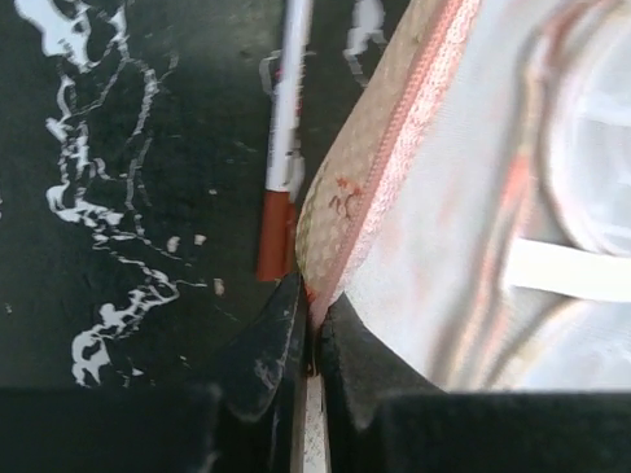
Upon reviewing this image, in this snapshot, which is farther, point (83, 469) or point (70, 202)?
point (70, 202)

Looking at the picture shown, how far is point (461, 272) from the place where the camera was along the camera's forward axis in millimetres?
267

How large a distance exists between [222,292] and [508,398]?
0.233 m

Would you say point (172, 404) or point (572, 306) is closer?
point (172, 404)

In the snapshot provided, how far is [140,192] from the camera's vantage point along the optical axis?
0.792 feet

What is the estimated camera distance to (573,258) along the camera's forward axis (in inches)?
10.10

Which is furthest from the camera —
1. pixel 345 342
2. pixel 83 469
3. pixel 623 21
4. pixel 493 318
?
pixel 493 318

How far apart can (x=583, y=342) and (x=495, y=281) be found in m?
0.066

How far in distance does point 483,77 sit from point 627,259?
4.34 inches

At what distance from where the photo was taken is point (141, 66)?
0.745 feet

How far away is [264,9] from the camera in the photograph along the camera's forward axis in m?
0.228

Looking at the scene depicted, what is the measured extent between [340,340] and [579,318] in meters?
0.217

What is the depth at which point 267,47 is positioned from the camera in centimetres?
23.2

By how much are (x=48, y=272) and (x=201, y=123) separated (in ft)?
0.307

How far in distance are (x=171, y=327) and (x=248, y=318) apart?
0.035 m

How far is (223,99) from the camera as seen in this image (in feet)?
0.773

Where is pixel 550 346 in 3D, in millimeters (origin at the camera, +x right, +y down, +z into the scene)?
(115, 54, 274)

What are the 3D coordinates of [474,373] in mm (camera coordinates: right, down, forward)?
(77, 66, 270)

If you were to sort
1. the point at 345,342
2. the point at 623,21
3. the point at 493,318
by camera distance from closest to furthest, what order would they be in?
the point at 345,342, the point at 623,21, the point at 493,318

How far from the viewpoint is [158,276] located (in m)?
0.253

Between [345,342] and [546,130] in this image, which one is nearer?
[345,342]

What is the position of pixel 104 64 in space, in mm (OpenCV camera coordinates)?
(-86, -70, 225)

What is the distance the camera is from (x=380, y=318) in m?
0.269
